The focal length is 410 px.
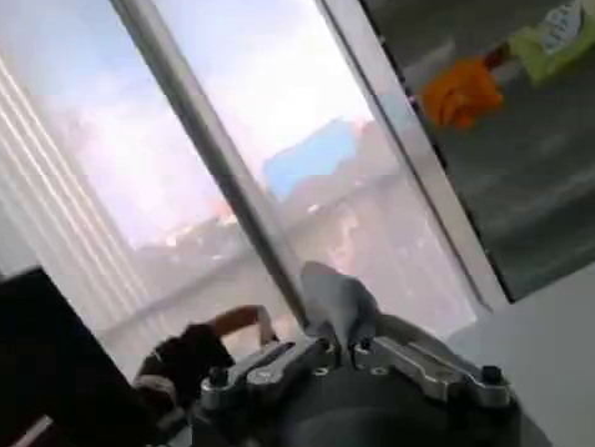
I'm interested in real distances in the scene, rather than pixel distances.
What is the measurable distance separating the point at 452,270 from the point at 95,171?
5.271ft

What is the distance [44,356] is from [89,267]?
4.807 feet

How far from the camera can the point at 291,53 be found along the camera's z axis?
1635 mm

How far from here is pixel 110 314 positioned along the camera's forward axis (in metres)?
1.972

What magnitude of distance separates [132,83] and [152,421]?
1.514 m

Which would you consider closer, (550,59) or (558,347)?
(558,347)

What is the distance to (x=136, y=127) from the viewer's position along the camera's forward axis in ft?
5.922

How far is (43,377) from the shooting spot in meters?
0.591

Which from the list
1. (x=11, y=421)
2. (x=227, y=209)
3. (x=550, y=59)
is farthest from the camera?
(x=227, y=209)

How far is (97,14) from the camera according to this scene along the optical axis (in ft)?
5.689

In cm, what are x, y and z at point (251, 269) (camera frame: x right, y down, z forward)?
(-20.4, 20.5, 185.6)

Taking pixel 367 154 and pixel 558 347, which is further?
pixel 367 154

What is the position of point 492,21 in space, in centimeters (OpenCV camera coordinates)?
(66.4, -68.6, 137.3)

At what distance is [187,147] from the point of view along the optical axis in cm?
179.5

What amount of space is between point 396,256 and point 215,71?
3.506ft

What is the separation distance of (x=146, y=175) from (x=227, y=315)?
70.7cm

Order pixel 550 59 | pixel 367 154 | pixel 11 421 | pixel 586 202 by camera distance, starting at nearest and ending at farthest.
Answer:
pixel 11 421
pixel 550 59
pixel 586 202
pixel 367 154

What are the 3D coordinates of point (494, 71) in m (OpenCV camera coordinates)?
(0.515, -0.395, 1.051)

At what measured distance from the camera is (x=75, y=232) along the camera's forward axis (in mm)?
1918

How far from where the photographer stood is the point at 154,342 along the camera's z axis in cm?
197.7

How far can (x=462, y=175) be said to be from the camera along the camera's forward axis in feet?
4.721

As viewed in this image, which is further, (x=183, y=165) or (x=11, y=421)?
(x=183, y=165)

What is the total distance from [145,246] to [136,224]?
0.355 feet
